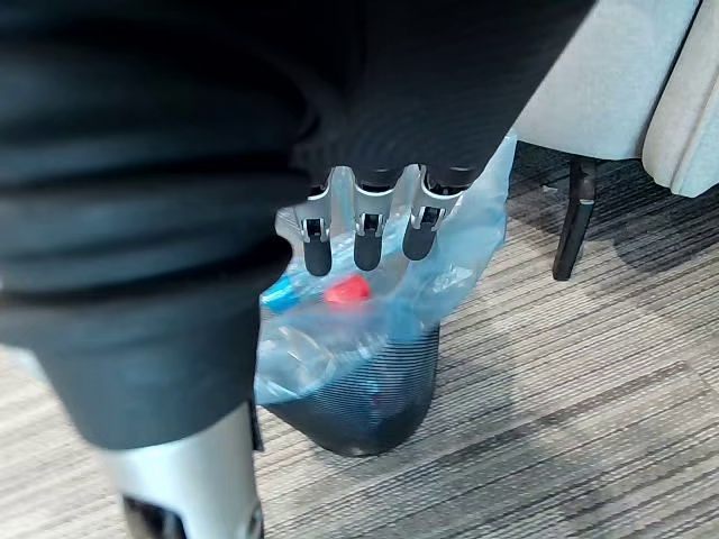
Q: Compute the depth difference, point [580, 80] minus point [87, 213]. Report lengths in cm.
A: It's 23.8 cm farther away.
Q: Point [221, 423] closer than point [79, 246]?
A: Nope
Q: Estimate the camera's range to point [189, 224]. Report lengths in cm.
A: About 4.8 cm from the camera.
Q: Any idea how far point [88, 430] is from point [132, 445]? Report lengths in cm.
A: They're about 0.8 cm apart.
